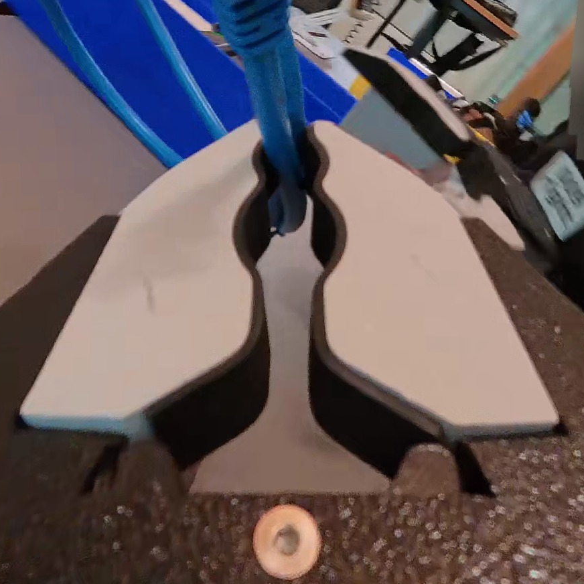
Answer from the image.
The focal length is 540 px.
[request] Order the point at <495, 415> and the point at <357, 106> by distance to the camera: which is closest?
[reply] The point at <495, 415>
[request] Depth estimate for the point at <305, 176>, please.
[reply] 119 mm
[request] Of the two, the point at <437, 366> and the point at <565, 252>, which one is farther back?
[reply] The point at <565, 252>
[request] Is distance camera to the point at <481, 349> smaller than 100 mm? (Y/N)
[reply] Y
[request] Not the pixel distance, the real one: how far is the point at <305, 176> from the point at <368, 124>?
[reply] 182 mm
